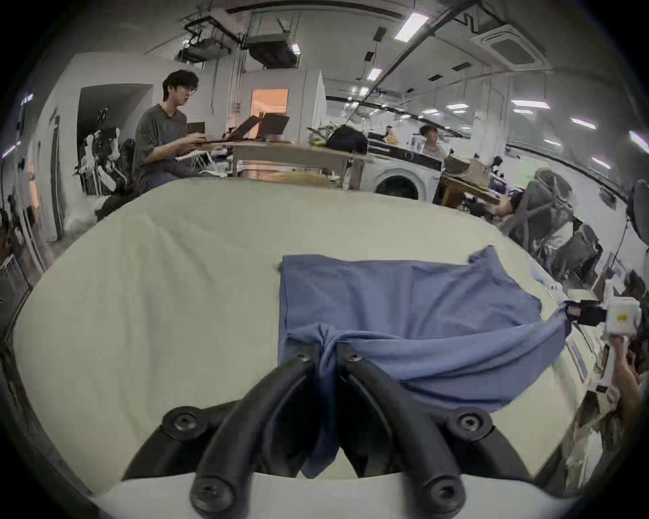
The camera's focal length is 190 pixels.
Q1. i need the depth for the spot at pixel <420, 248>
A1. 0.478 meters

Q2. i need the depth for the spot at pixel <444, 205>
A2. 1.328 meters

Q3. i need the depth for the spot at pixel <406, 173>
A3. 1.176 meters

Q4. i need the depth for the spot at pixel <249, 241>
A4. 0.389 meters

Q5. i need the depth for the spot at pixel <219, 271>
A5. 0.296 meters

